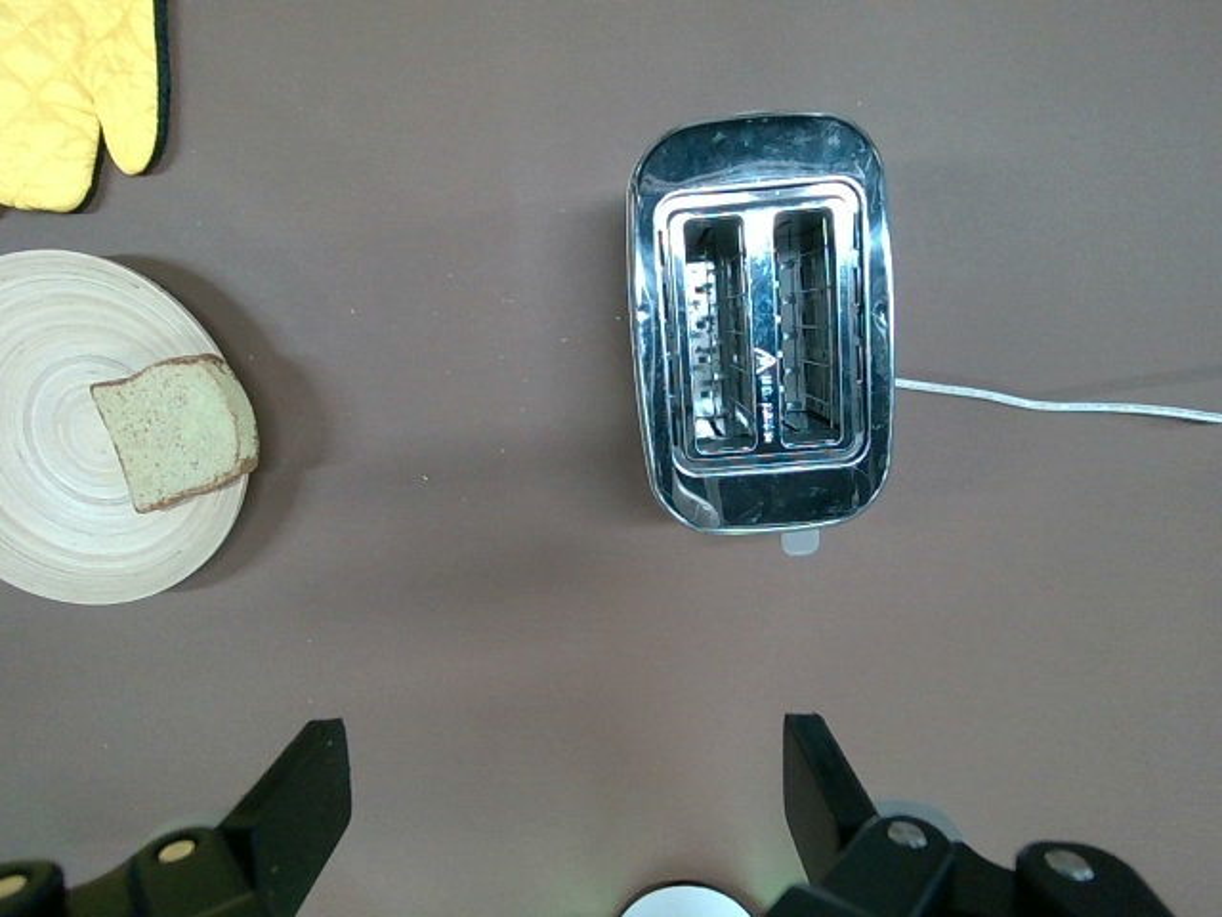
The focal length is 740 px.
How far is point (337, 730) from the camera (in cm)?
14.9
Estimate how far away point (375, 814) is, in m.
0.718
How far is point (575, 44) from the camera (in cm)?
58.4
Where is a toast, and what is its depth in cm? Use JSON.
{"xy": [172, 430], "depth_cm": 60.7}
